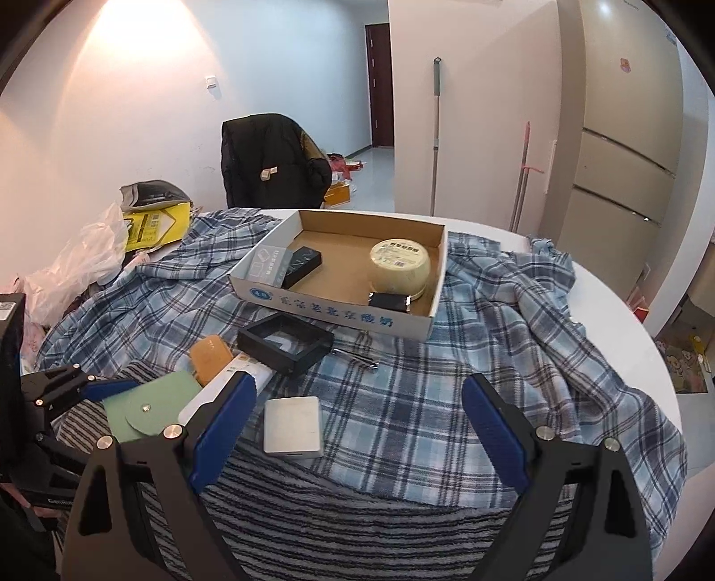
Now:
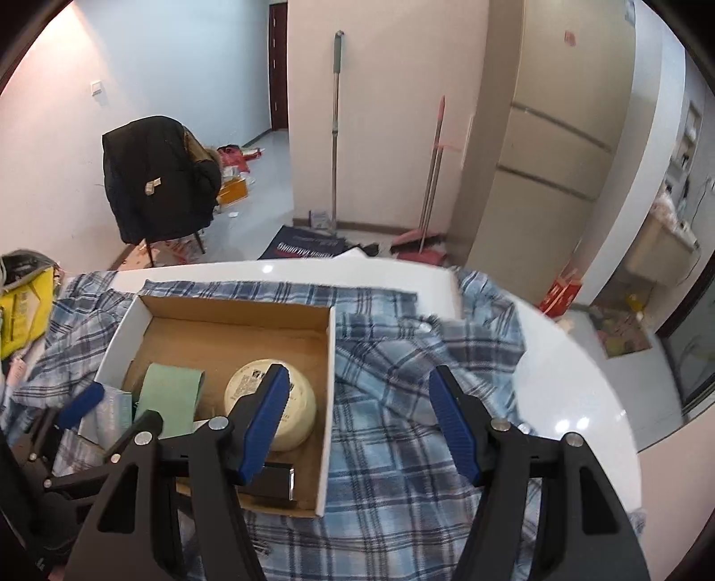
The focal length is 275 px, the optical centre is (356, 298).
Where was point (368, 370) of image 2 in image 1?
[466, 271]
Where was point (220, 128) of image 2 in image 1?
[324, 138]
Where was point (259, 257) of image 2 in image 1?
hidden
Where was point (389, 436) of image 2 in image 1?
[478, 307]
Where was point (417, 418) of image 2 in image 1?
[497, 297]
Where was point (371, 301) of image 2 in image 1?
[468, 239]
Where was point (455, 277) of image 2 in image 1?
[527, 239]
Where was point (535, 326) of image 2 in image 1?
[586, 278]
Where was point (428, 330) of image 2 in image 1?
[506, 256]
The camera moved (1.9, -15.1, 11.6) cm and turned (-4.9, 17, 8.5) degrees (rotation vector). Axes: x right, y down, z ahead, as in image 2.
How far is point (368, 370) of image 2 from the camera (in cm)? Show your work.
Same point in image 1: (466, 271)
Lens distortion: too large to triangulate
Depth ≈ 25.7 cm
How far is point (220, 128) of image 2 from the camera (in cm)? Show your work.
Same point in image 1: (324, 138)
Lens distortion: too large to triangulate
Depth ≈ 229.7 cm
